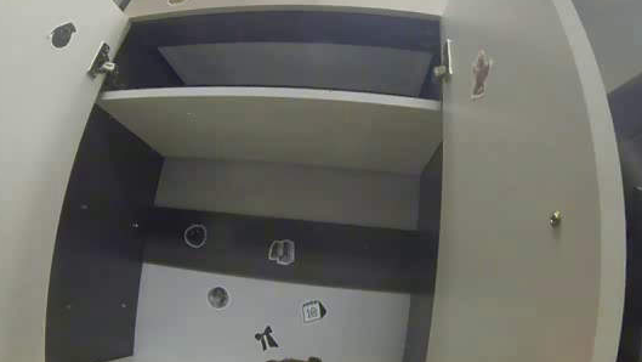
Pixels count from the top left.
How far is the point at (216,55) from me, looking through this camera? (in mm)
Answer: The point at (216,55) sits about 615 mm away.
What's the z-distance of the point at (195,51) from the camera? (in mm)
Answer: Roughly 602 mm from the viewpoint.
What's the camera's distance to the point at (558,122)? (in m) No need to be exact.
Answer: The point at (558,122) sits about 0.17 m away.
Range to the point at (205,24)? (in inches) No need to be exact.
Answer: I'd estimate 21 in.
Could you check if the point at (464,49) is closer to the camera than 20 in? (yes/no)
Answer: yes
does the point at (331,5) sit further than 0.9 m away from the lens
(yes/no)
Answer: no
